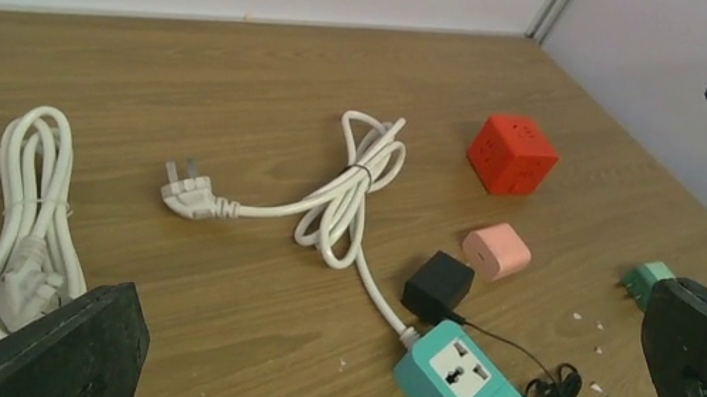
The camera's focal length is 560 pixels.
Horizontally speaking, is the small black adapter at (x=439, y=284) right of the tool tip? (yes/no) yes
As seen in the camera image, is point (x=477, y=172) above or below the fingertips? In the camera image, point (x=477, y=172) is above the fingertips.
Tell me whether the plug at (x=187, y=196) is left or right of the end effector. Should be left.
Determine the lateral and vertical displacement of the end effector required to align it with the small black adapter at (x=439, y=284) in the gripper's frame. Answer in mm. Shift 37 millimeters right and 218 millimeters down.
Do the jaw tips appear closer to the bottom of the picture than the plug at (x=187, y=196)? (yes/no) Yes.
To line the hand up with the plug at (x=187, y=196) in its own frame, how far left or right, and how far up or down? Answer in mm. Shift 143 millimeters left and 147 millimeters down.
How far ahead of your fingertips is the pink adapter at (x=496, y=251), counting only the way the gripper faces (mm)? Looks like 301 millimeters.
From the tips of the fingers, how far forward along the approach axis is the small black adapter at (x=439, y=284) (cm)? 24.7 centimeters forward.
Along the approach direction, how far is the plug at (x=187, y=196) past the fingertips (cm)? Around 25.7 centimeters forward.
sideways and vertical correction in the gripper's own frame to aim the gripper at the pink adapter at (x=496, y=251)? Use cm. Move 8.9 centimeters right and 23.1 centimeters down.
